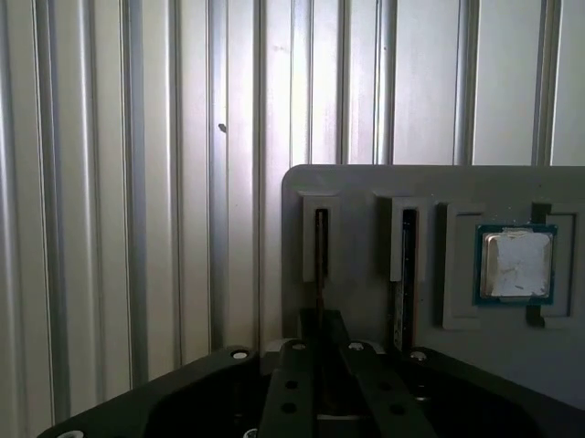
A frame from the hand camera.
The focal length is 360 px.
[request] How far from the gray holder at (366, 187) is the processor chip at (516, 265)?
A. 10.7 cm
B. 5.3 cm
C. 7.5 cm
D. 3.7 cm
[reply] C
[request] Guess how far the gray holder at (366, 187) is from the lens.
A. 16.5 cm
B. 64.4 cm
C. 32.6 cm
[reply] A
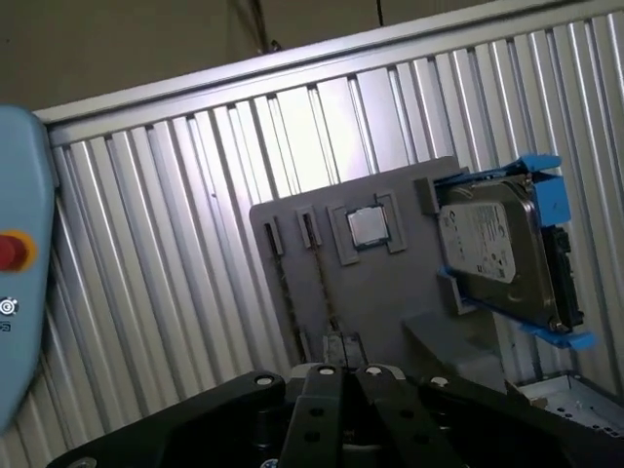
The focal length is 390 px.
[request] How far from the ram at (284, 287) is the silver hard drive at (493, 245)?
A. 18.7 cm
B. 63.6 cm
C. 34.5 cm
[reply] A
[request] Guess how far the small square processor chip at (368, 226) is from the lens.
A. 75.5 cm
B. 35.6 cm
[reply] B
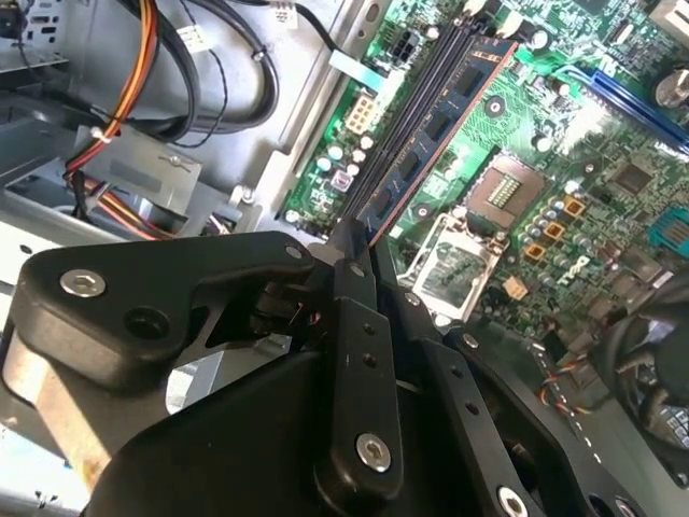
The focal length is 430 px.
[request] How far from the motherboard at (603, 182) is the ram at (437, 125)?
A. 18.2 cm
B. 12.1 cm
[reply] A
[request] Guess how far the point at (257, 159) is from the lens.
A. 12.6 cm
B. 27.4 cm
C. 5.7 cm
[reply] B
